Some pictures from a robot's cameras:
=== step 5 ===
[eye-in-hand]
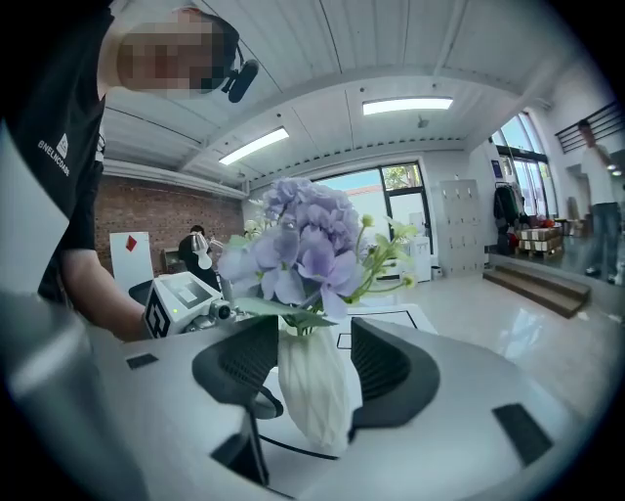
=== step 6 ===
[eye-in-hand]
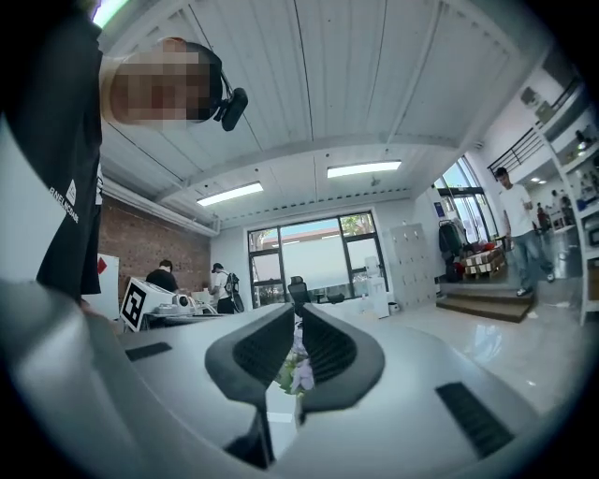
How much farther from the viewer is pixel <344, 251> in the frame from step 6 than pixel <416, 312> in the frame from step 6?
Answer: 1.35 meters
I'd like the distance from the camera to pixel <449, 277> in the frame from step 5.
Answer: 2.08 meters
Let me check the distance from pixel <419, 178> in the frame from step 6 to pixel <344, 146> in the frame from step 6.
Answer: 2.48 meters
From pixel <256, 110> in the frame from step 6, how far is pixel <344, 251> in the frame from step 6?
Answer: 3.17 meters
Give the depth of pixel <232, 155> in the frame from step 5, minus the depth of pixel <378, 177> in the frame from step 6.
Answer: -0.84 meters
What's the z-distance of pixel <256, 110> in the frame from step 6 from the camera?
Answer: 1.16 meters
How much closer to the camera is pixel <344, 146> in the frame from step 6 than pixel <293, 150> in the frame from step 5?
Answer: 0.94 meters
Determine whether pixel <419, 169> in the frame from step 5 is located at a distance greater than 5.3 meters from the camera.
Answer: nope
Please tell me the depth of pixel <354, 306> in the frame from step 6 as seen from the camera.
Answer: 2.76 meters
